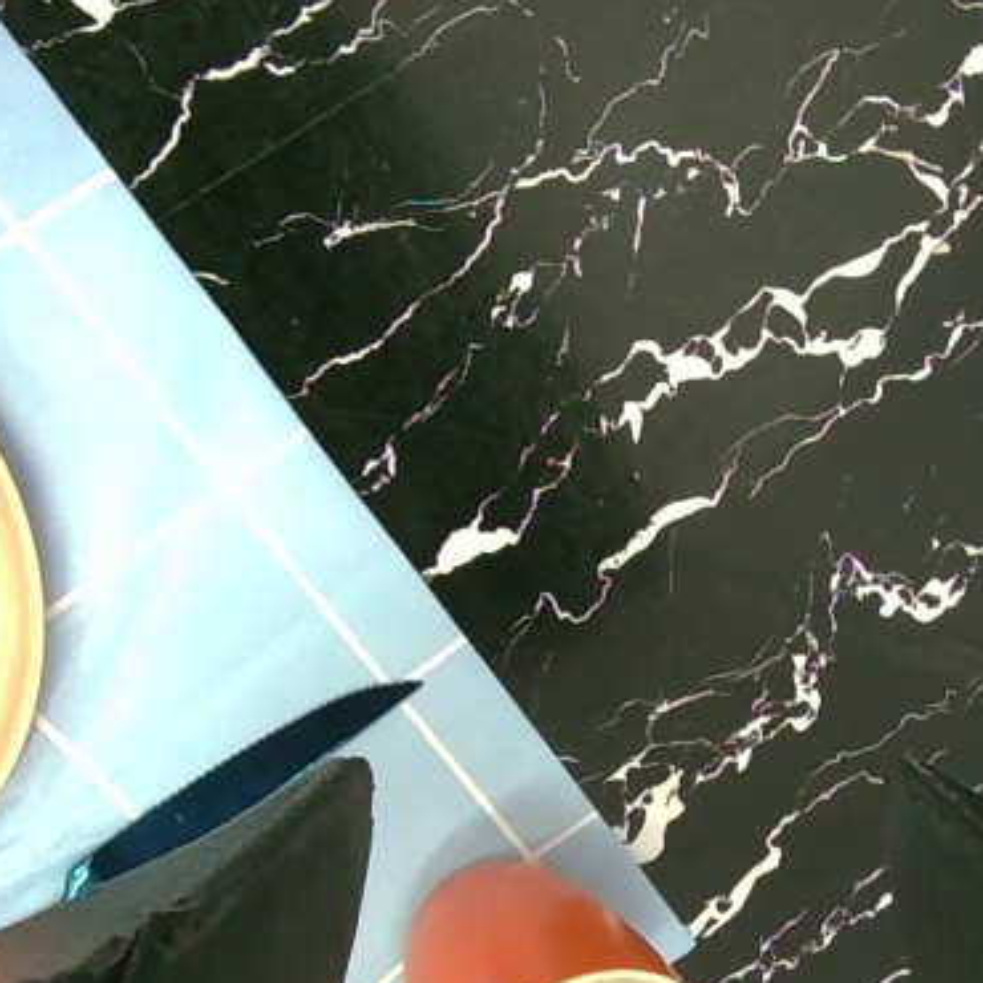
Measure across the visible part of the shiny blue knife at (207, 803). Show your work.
Actual span: about 11.6 cm
Opposite edges: (65, 895), (394, 683)
Span in pixels = sqrt((394 - 65)^2 + (895 - 683)^2) = 391 px
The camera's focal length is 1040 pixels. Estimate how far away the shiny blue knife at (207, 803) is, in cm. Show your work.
Distance = focal length * actual span / span in pixels = 1040 * 11.6 / 391 = 30.9 cm
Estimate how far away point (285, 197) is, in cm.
29.4
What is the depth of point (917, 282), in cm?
38.6
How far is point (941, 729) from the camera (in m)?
0.439
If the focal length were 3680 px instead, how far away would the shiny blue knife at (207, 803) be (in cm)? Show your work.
Distance = focal length * actual span / span in pixels = 3680 * 11.6 / 391 = 109.2 cm
